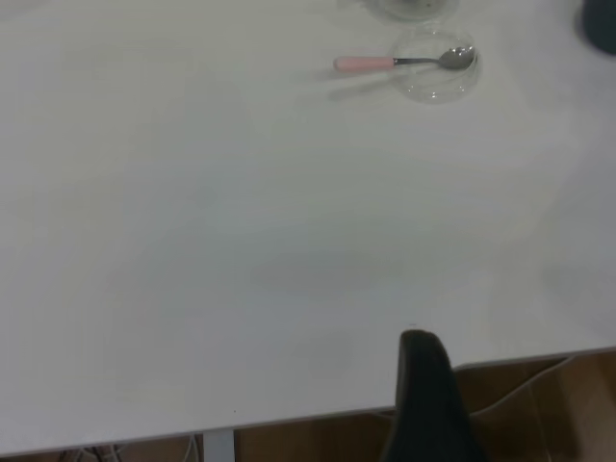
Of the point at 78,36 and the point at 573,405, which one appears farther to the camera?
the point at 573,405

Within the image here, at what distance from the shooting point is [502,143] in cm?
54.0

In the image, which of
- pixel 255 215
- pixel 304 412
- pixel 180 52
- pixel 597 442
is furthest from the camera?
pixel 597 442

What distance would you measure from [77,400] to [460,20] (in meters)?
0.498

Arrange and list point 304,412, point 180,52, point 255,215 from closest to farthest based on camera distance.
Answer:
point 304,412
point 255,215
point 180,52

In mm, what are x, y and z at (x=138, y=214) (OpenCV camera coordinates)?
(-158, -21, 529)

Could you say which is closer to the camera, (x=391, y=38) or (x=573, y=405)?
(x=391, y=38)

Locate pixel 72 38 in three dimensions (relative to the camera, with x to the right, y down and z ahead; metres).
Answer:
(-0.249, -0.205, 0.612)

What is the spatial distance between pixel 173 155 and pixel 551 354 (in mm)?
369

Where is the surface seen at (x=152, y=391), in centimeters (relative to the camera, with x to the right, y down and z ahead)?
(-12.8, 12.1, 46.7)

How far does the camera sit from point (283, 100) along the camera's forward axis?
57.1 centimetres

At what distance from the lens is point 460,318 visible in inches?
18.89

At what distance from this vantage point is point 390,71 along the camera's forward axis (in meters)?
0.577

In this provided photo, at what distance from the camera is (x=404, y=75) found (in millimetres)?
573

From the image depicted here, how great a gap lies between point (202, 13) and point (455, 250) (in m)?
0.360

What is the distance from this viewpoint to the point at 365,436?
45.22 inches

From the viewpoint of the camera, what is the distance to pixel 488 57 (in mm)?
577

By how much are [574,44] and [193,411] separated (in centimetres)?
48.8

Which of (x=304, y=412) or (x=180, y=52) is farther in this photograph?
(x=180, y=52)

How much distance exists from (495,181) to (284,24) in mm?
268

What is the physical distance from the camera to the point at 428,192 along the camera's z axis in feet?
1.725

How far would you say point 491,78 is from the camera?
56.8 cm

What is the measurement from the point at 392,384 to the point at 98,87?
0.400 metres
